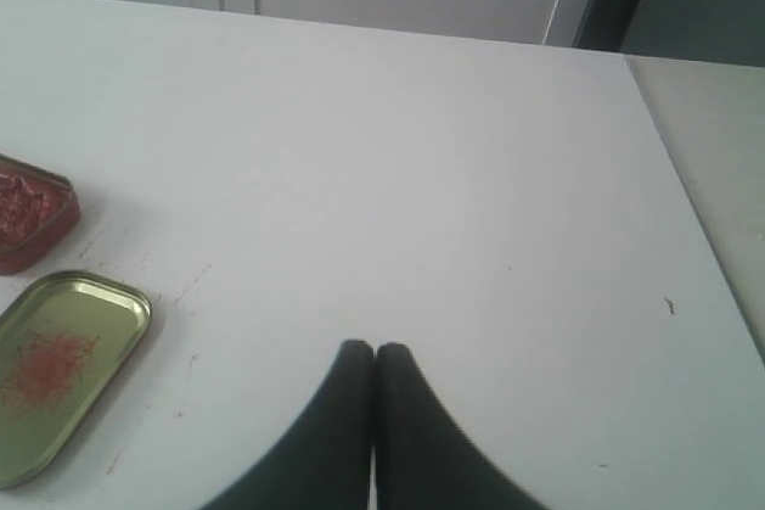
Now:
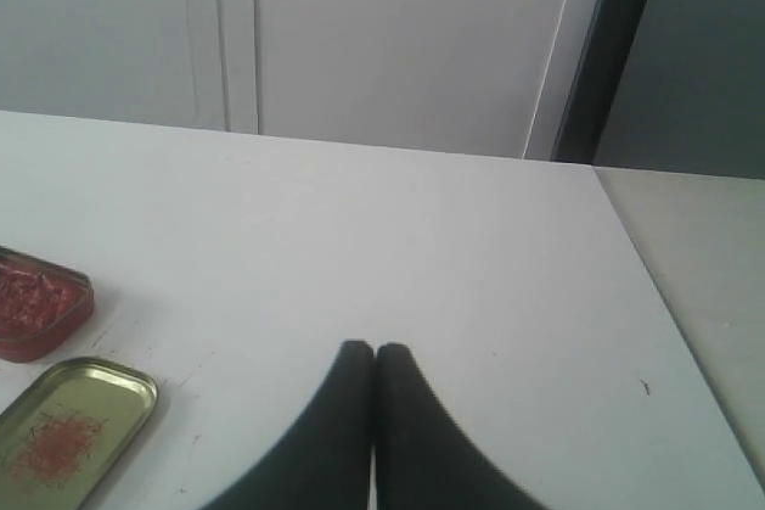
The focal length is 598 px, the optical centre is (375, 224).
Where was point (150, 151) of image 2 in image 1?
[132, 33]
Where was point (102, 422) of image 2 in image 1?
[94, 341]
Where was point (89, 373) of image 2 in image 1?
[77, 287]
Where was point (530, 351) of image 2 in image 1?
[549, 266]
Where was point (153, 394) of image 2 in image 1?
[147, 312]
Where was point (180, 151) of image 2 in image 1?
[166, 34]
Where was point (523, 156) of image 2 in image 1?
[544, 41]
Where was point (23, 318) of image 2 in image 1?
[3, 226]
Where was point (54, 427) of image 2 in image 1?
[42, 346]
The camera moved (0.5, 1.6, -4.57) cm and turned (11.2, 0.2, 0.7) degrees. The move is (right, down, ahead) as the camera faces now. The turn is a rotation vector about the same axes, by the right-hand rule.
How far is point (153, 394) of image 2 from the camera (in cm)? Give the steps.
Match in image 1: (147, 312)
Lens distortion: small
With the camera's turn undone = (147, 312) rotated by (-11.2, -0.2, -0.7) degrees = (135, 440)
Parallax in y = 440 - 394 = 46 px
Pixels from centre = 440 - 224 = 216 px
Depth = (focal length * move down - pixels from centre * move ahead) / parallax = (598 * 1.6 - 216 * (-4.57)) / 46 = (956.8 - (-987.12)) / 46 = 1943.92 / 46 = 42.3 cm
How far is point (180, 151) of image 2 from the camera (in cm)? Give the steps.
Match in image 1: (166, 34)
Lens distortion: small
With the camera's turn undone = (166, 34) rotated by (-11.2, -0.2, -0.7) degrees = (171, 159)
Parallax in x = 171 - 180 = -9 px, too small to triangulate
Estimated depth ~ 70.3 cm
